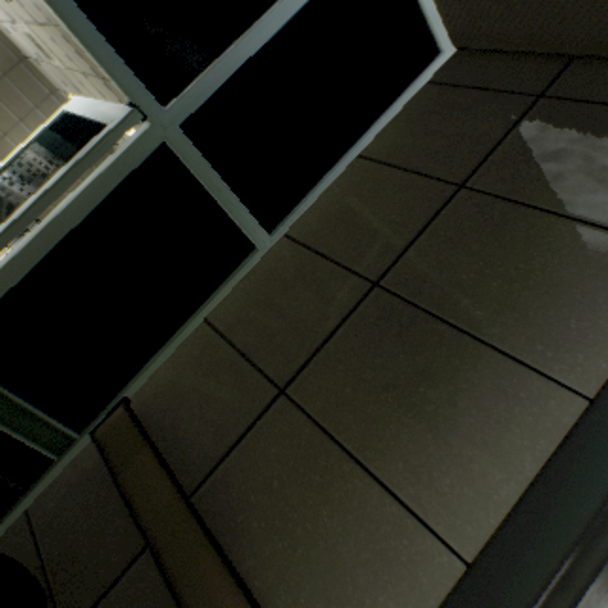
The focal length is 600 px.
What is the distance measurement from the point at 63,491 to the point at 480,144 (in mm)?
2046

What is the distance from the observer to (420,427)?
1724 mm

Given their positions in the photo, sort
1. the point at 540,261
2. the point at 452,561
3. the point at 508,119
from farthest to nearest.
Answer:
the point at 508,119 → the point at 540,261 → the point at 452,561

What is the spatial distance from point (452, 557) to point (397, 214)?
1.22m

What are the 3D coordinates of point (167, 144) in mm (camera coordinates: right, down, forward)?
(-501, -591, 2144)

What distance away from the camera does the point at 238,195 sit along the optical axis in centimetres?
240

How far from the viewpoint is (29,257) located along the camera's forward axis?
2.01 meters

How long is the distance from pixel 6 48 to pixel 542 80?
1459cm

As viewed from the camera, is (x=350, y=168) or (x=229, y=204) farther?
(x=350, y=168)

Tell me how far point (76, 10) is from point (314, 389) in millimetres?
1415

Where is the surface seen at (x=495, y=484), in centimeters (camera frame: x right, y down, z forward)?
(46, 43, 153)

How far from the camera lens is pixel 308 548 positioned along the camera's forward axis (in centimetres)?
169

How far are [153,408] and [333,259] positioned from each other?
888 millimetres

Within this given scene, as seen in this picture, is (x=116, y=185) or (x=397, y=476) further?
(x=116, y=185)

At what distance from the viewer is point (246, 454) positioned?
6.51ft

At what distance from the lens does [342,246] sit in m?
2.33

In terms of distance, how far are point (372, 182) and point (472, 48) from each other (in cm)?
80

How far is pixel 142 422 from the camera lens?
2.33 meters

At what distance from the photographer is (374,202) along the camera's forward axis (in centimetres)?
238

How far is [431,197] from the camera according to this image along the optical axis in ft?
7.31

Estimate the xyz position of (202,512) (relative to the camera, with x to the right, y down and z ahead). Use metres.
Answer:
(-0.31, 0.63, 1.94)

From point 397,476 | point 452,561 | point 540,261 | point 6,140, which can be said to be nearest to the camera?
point 452,561

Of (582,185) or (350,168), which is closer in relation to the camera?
(582,185)
